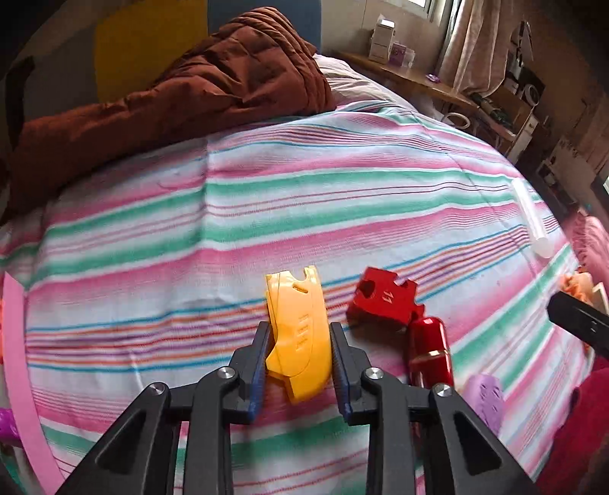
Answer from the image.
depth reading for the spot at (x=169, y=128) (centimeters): 18.8
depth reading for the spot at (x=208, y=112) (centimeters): 19.8
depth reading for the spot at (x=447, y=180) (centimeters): 22.7
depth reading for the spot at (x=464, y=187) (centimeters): 22.9
